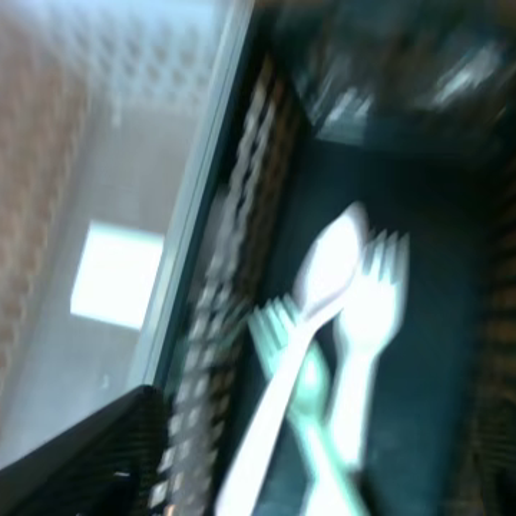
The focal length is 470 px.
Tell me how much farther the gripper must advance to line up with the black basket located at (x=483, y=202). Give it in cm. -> Approximately 15.4 cm.
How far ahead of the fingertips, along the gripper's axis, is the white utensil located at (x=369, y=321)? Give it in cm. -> Approximately 12.0 cm.
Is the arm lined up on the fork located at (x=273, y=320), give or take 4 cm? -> No.
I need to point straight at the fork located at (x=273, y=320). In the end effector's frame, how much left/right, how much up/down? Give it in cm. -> Left 2.3 cm, then down 5.4 cm.
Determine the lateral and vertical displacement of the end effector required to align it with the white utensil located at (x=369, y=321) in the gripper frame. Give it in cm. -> Right 2.4 cm, then down 5.1 cm.
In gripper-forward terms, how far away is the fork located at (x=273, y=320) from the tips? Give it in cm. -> Approximately 12.5 cm.
